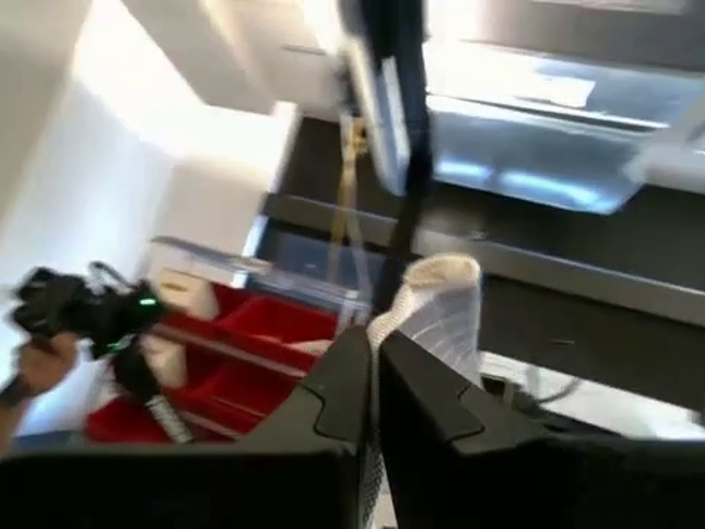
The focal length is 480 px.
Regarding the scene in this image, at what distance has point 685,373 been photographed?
95.82 inches

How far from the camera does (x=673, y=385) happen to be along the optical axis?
7.970ft

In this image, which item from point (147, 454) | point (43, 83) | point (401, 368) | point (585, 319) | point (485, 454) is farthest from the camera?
point (585, 319)

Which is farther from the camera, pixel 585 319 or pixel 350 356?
pixel 585 319

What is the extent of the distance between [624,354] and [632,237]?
0.62 metres

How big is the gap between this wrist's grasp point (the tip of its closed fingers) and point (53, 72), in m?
2.13

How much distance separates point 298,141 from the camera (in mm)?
2863

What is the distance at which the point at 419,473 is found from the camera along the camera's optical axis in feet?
0.23

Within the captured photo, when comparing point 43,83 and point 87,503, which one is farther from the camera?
point 43,83

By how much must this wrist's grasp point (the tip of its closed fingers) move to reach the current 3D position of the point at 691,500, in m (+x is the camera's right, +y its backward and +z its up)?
(0.020, 0.074, 0.002)

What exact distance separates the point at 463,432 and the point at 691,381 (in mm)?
2947

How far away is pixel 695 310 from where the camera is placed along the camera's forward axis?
2.48 meters

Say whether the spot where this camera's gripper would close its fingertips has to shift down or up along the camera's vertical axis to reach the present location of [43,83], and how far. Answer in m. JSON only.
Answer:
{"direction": "up", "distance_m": 0.707}

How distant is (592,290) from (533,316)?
335mm

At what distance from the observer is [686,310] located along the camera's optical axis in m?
2.48

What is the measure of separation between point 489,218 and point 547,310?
583 mm

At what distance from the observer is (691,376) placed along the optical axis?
2431mm

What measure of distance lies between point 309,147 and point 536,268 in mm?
1468

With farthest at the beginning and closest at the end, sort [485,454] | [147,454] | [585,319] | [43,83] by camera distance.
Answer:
1. [585,319]
2. [43,83]
3. [485,454]
4. [147,454]

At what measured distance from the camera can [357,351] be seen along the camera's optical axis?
88 mm

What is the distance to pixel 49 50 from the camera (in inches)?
68.55

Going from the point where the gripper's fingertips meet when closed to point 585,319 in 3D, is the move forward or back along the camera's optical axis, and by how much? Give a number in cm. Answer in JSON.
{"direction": "forward", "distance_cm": 241.9}

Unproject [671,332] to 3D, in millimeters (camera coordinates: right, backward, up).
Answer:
(1616, -2474, -347)

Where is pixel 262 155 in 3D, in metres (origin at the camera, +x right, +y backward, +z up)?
(-0.535, -2.773, 0.643)

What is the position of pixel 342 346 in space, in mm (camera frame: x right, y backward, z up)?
(-2, -91, -16)

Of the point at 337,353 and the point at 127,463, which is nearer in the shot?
the point at 127,463

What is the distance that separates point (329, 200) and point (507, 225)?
1.01m
